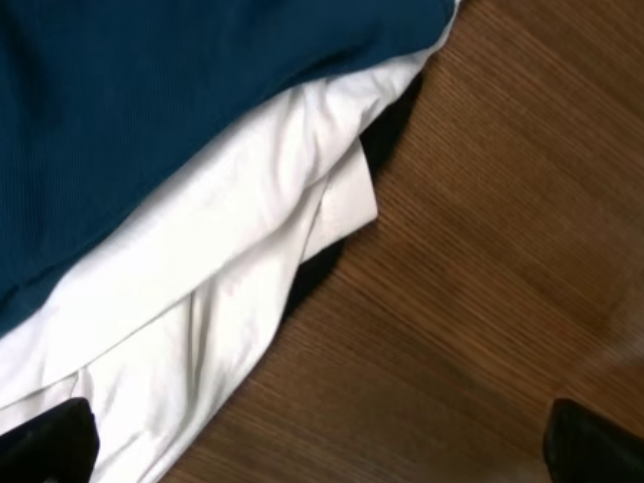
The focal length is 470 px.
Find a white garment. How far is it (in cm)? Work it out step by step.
Pixel: (144, 340)
Endpoints: (121, 226), (248, 370)
Size in the image = √((248 - 121)² + (370 - 226)²) = 192 px
Physical size ≈ 7.2 cm
Distance from the camera = focal length · physical size / size in the image = 470 · 7.2 / 192 = 17.6 cm
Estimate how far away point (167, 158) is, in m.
0.15
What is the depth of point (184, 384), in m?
0.17
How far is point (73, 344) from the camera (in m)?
0.16
